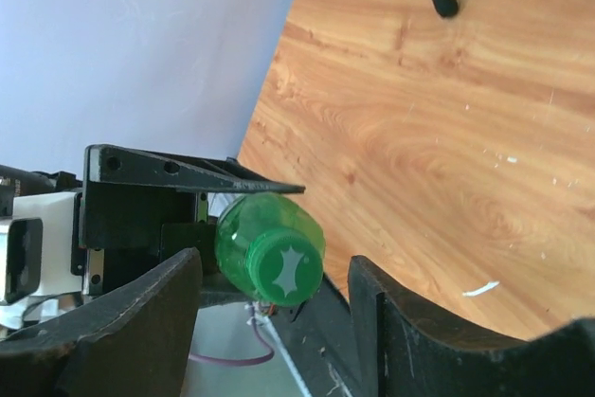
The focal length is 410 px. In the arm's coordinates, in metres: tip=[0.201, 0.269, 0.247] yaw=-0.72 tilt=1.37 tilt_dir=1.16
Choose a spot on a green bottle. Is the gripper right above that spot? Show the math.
Green bottle: at (269, 235)
Where the gripper would land: (577, 295)
Error right in the picture ≈ -0.016 m
Error up in the picture ≈ 0.014 m
Picture right, in the arm's axes = (cos(yaw), sin(yaw)) = (cos(-0.72), sin(-0.72)) = (0.752, -0.659)
Picture up, in the arm's axes = (-sin(yaw), cos(yaw)) = (0.659, 0.752)
Move = error right × picture right + error up × picture up = -0.016 × (0.752, -0.659) + 0.014 × (0.659, 0.752) = (-0.003, 0.021) m
Target = tip + move = (0.201, 0.269) + (-0.003, 0.021) = (0.198, 0.290) m
Length of the move = √((-0.003)² + 0.021²) = 0.021 m
Lined up (within 0.02 m)? 0.021 ≥ 0.02, so no
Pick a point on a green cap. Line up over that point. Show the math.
Green cap: at (283, 258)
Where the gripper would land: (577, 295)
Error right in the picture ≈ -0.011 m
Error up in the picture ≈ 0.004 m
Picture right, in the arm's axes = (cos(yaw), sin(yaw)) = (cos(-0.72), sin(-0.72)) = (0.752, -0.659)
Picture up, in the arm's axes = (-sin(yaw), cos(yaw)) = (0.659, 0.752)
Move = error right × picture right + error up × picture up = -0.011 × (0.752, -0.659) + 0.004 × (0.659, 0.752) = (-0.006, 0.010) m
Target = tip + move = (0.201, 0.269) + (-0.006, 0.010) = (0.195, 0.279) m
Length of the move = √((-0.006)² + 0.010²) = 0.012 m
Lined up before moving (within 0.02 m)? 0.012 < 0.02, so yes
